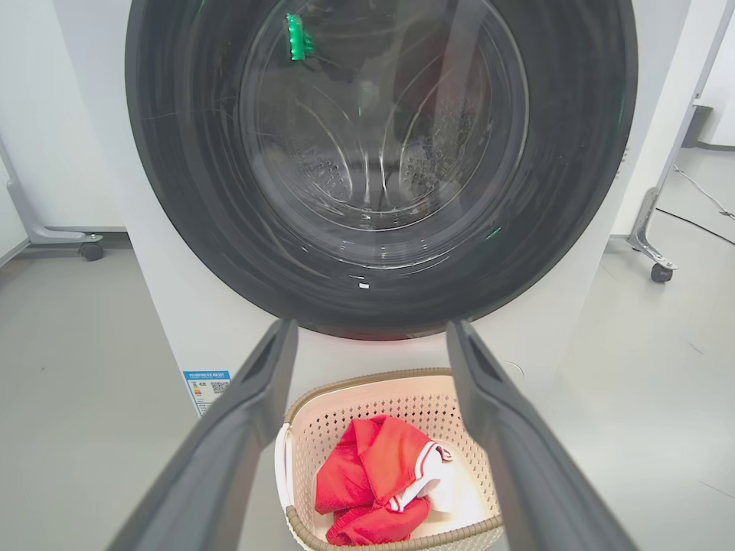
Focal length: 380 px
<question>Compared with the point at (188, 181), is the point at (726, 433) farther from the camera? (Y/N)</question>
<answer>Y</answer>
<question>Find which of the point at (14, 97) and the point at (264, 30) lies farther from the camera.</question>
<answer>point at (14, 97)</answer>
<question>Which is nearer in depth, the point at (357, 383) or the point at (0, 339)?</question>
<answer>point at (357, 383)</answer>
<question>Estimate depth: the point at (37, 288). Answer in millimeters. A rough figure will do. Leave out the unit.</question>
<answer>928</answer>
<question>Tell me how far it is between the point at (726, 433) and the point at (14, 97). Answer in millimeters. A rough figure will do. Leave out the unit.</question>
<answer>1495</answer>
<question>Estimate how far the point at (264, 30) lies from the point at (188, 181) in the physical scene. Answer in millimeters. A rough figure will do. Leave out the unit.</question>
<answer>154</answer>
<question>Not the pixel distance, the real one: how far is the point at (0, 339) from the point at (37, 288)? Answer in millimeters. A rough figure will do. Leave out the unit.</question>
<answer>203</answer>
